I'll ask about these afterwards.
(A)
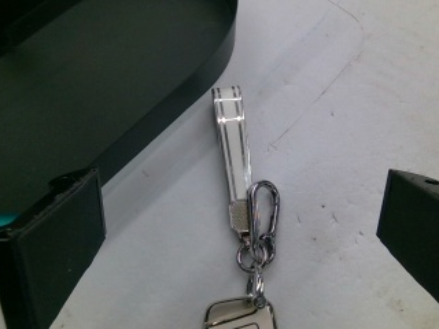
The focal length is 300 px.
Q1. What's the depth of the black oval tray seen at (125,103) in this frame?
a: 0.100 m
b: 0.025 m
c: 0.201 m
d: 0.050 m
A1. c

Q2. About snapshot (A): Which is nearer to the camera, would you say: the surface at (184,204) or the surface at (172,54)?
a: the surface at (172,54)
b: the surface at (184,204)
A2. b

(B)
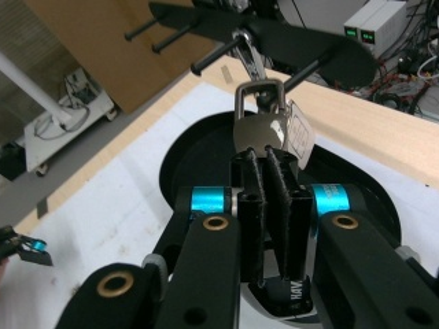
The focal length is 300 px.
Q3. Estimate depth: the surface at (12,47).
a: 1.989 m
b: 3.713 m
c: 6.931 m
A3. a

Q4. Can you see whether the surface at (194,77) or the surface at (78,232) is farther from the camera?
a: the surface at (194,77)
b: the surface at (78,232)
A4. a

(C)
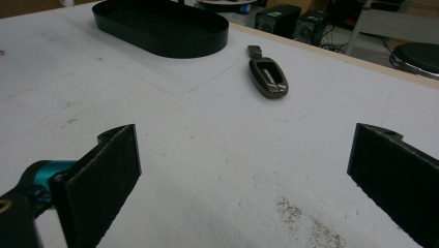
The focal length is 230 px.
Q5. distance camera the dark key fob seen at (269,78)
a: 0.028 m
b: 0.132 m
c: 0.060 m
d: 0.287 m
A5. d

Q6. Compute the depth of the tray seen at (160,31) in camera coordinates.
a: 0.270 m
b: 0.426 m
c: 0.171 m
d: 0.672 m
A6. b

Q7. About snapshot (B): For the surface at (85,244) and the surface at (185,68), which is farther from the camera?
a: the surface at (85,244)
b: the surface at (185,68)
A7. b

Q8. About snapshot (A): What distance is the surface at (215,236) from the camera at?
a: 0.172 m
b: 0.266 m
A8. a

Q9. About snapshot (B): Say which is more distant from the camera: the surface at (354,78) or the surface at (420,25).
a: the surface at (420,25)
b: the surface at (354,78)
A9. a

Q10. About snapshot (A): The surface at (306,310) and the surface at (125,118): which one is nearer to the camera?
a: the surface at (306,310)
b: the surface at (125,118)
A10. a

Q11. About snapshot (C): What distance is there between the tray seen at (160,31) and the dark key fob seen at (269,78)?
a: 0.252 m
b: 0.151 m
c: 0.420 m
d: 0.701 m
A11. a

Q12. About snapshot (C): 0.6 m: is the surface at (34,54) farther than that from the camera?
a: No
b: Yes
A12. a

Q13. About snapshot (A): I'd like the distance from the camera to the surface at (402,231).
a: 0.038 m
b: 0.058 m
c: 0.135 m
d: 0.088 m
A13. d

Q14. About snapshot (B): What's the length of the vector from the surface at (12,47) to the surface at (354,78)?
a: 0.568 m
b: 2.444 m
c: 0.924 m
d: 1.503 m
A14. b

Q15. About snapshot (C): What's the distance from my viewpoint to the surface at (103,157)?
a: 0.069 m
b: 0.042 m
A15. a

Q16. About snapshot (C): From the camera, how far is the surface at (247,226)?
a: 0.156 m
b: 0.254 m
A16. a

